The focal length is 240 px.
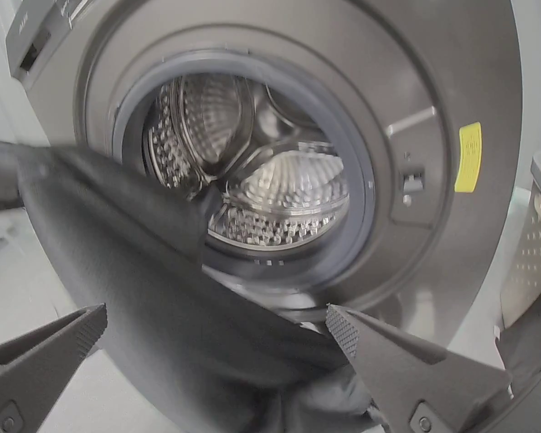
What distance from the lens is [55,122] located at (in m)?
0.250

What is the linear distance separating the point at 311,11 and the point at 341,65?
45 mm

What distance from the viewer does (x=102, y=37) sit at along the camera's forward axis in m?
0.164

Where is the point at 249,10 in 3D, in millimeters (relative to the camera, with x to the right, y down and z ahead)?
(-8, -156, 142)

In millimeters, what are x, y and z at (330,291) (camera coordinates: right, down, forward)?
(80, 97, 311)

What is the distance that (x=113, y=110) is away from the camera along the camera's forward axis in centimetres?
22.4

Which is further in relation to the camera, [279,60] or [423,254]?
[423,254]

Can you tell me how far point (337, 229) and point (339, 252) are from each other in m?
0.056

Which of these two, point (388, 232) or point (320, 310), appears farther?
point (320, 310)

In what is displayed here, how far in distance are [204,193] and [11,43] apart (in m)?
0.529

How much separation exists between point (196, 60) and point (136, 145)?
174 mm

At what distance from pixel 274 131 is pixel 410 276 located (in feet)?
1.246

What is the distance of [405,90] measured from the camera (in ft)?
0.506

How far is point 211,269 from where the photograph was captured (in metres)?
0.374

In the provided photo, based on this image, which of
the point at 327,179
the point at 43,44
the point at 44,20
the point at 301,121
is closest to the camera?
the point at 44,20

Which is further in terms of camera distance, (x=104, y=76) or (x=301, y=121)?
(x=301, y=121)

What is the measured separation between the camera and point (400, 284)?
26.6cm

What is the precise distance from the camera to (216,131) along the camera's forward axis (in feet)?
1.777

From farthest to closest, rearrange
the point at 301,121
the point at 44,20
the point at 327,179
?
the point at 327,179 > the point at 301,121 > the point at 44,20

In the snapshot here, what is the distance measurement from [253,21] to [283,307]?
35.8 centimetres

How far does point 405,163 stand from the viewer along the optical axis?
0.623ft

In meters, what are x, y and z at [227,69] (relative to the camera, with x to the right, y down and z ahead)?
(-0.031, -0.121, 0.171)

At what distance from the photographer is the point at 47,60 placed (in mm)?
181
